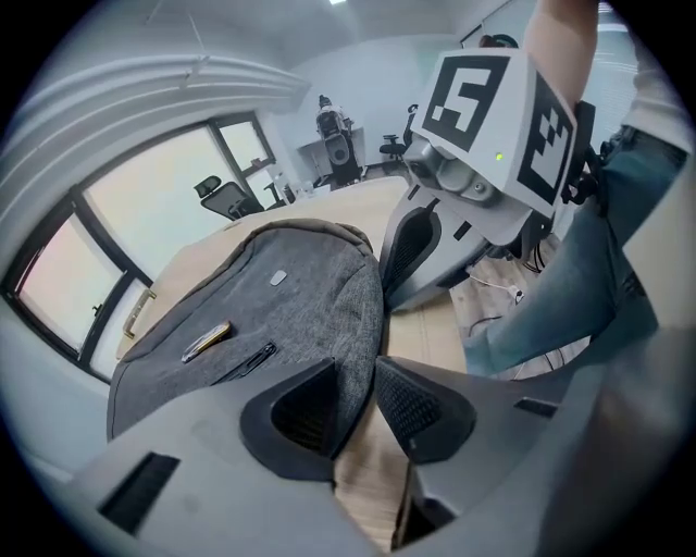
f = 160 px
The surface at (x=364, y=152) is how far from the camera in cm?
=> The surface at (x=364, y=152) is at a depth of 267.2 centimeters.
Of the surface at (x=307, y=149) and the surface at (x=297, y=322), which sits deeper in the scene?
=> In terms of distance to the camera, between the surface at (x=307, y=149) and the surface at (x=297, y=322) the larger belongs to the surface at (x=307, y=149).
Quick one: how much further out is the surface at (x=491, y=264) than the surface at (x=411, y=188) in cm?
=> The camera's distance to the surface at (x=491, y=264) is greater than its distance to the surface at (x=411, y=188) by 85.4 centimeters.
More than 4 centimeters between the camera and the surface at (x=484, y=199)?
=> Yes.
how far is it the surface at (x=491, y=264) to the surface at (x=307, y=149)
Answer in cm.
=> The Euclidean distance from the surface at (x=491, y=264) to the surface at (x=307, y=149) measures 339.2 centimeters.
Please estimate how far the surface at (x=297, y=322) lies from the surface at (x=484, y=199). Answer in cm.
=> The distance separating the surface at (x=297, y=322) and the surface at (x=484, y=199) is roughly 17.0 centimeters.
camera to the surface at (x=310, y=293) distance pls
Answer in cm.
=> In this image, the depth of the surface at (x=310, y=293) is roughly 17.0 centimeters.
